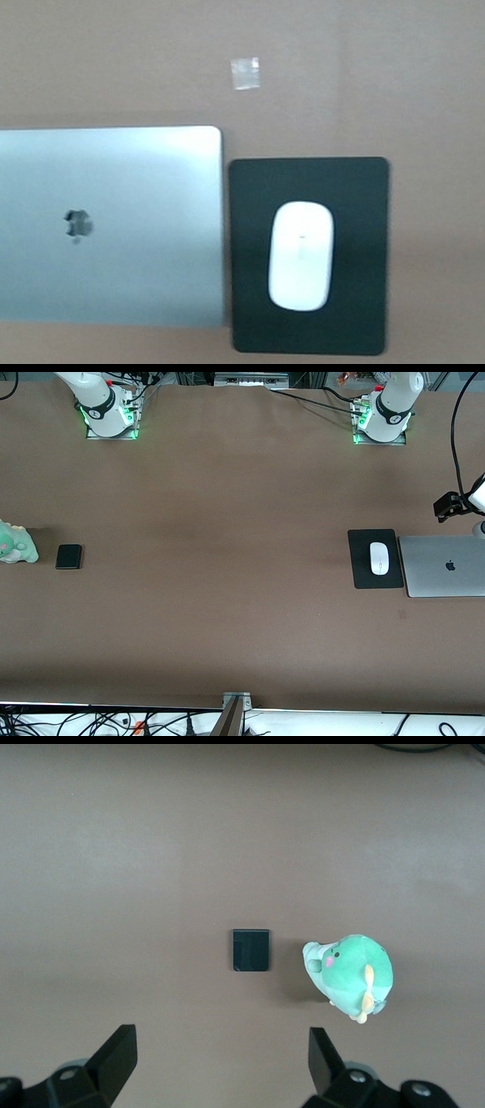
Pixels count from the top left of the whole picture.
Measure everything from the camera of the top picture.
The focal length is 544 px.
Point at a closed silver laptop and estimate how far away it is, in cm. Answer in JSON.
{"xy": [81, 224], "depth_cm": 57.1}
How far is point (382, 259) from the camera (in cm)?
54.9
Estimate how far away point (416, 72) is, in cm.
51.6
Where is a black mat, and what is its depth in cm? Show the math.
Position in the image: (358, 193)
Edge pixels: (309, 158), (309, 353)
Size in the image = 353 - 158 = 195 px
True size ~ 20.4 cm
Distance = focal length * true size / size in the image = 544 * 20.4 / 195 = 56.9 cm
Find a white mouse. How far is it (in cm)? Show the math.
Position in the image: (303, 255)
Edge pixels: (297, 310), (304, 203)
Size in the image = sqrt((304 - 297)**2 + (310 - 203)**2) = 107 px
True size ~ 11.2 cm
Distance = focal length * true size / size in the image = 544 * 11.2 / 107 = 56.9 cm
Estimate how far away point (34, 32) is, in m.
0.557
